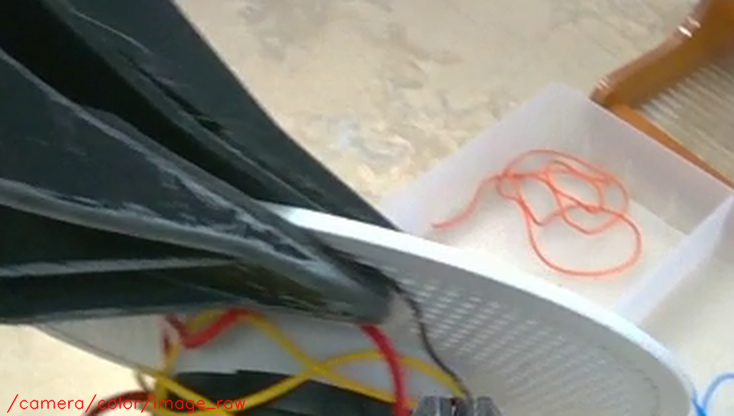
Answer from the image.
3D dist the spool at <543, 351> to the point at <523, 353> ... 0.2 inches
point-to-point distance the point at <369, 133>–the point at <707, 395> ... 11.8 inches
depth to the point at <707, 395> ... 18.5 inches
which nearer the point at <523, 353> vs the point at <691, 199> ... the point at <523, 353>
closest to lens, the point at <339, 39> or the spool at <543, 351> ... the spool at <543, 351>
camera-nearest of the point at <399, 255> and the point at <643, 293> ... the point at <399, 255>
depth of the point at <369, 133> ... 25.1 inches
